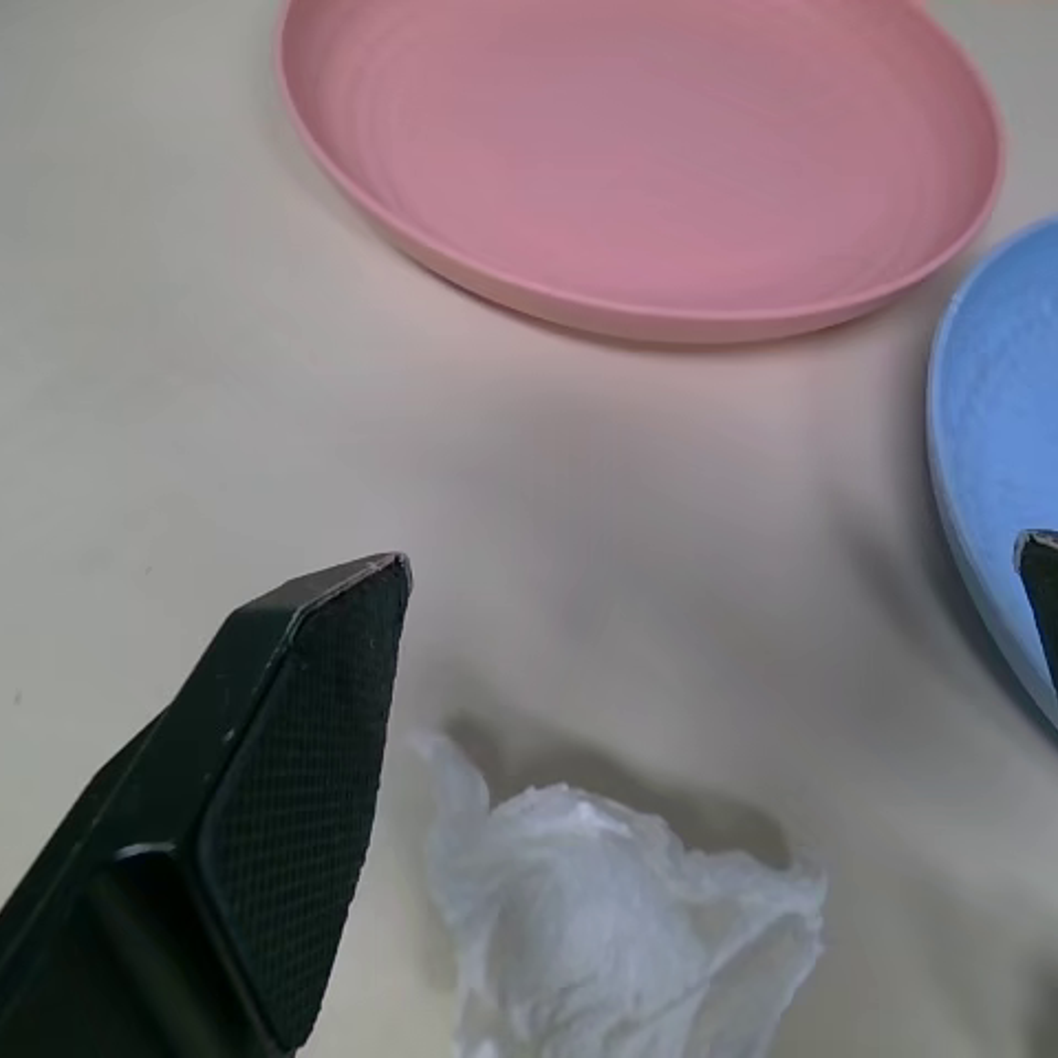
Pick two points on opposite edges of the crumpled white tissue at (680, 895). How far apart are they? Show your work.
Actual size ~ 5.6 cm
Edges: (433, 895), (825, 895)
Size in pixels = 825 - 433 = 392 px
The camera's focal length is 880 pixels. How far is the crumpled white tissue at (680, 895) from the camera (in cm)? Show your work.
Distance from the camera = focal length * actual size / size in pixels = 880 * 5.6 / 392 = 12.6 cm
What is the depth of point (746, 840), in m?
0.145
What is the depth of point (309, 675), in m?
0.073
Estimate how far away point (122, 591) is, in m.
0.153
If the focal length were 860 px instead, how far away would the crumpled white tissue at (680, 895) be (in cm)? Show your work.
Distance from the camera = focal length * actual size / size in pixels = 860 * 5.6 / 392 = 12.3 cm
